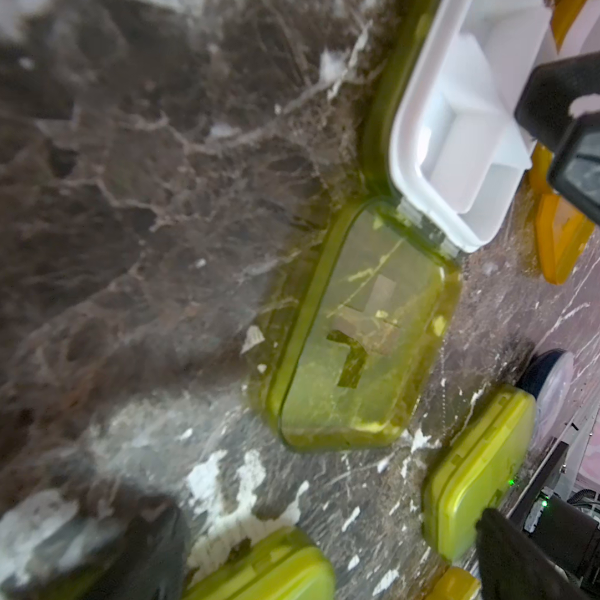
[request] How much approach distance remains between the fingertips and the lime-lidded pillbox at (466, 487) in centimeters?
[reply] 7.5 cm
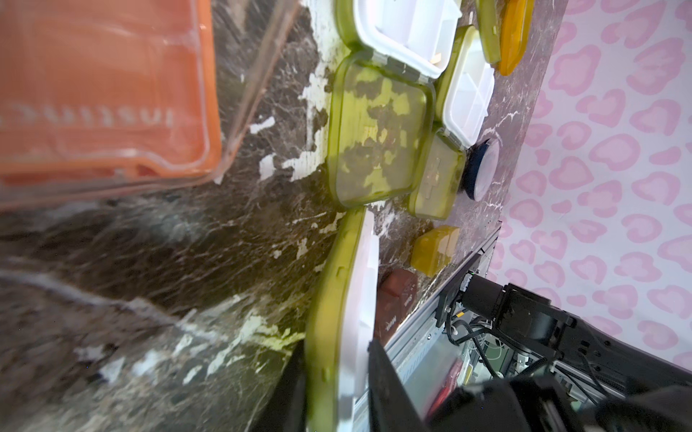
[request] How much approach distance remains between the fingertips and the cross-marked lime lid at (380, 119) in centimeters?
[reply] 9.6 cm
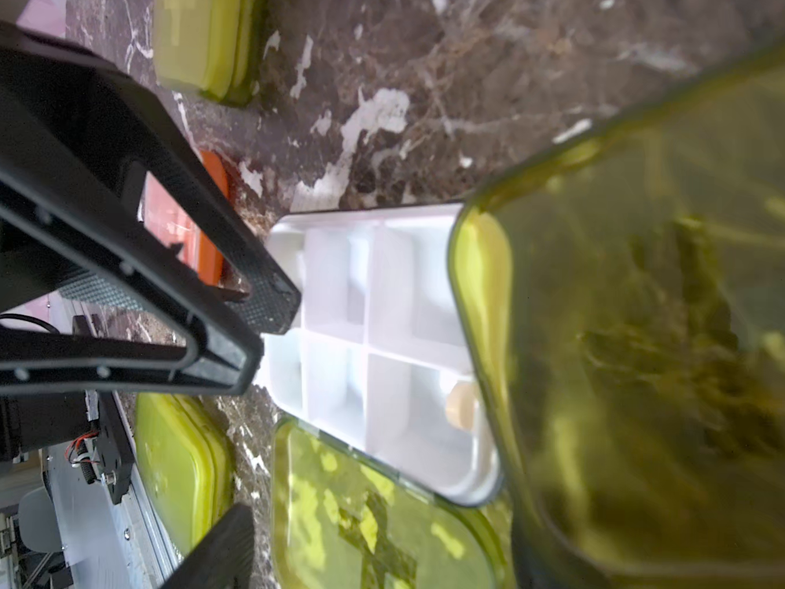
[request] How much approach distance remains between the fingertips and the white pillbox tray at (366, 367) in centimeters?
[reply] 2.1 cm
